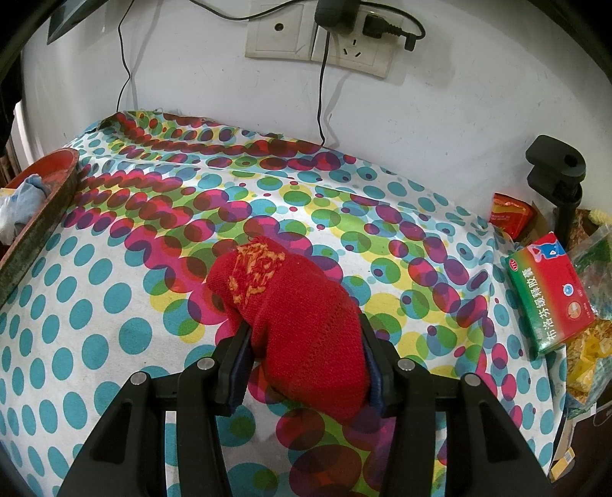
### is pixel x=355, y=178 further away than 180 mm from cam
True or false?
True.

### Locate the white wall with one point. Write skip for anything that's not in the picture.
x=440, y=115

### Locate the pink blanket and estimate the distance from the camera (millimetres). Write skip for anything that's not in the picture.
skip

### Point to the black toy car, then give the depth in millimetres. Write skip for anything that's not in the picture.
skip

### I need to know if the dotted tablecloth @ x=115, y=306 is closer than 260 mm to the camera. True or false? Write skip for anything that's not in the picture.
True.

